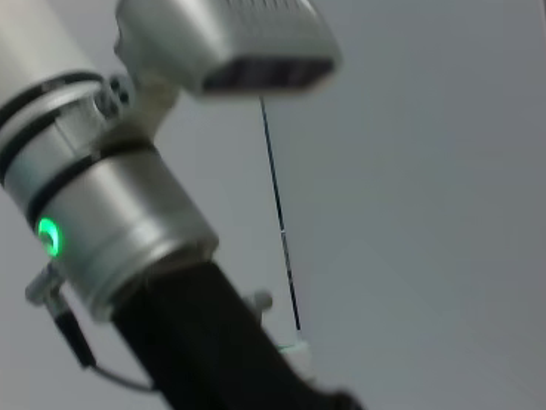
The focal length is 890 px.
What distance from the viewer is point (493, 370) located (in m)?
0.75

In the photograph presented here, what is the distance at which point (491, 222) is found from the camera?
731 millimetres

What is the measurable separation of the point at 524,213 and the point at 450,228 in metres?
0.09

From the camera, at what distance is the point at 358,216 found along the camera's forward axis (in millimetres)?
878

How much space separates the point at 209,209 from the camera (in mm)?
958

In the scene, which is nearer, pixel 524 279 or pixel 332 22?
pixel 524 279

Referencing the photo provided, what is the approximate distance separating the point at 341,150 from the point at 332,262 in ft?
0.40

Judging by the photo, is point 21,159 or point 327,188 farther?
point 327,188

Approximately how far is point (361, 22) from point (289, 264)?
29.0 cm

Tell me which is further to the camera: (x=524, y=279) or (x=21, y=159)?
(x=524, y=279)

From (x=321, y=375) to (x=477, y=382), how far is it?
238 millimetres

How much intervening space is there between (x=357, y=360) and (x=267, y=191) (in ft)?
0.69

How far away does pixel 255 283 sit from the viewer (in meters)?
0.97

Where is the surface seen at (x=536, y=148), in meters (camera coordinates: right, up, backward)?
(0.200, 0.043, -0.682)

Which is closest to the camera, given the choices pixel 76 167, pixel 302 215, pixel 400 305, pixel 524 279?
pixel 76 167

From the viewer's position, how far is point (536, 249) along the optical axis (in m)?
0.69

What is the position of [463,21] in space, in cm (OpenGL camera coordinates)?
(15.5, 14.9, -72.7)

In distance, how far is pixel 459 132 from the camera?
2.450ft

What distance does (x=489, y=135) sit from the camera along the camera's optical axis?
720 millimetres

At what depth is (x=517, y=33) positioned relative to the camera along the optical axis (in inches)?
26.86

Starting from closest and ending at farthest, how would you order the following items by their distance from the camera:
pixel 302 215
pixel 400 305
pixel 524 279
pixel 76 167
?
pixel 76 167 → pixel 524 279 → pixel 400 305 → pixel 302 215

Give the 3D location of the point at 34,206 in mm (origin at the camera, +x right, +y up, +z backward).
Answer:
(-93, -1, -350)

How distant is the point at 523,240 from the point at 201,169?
1.237 ft
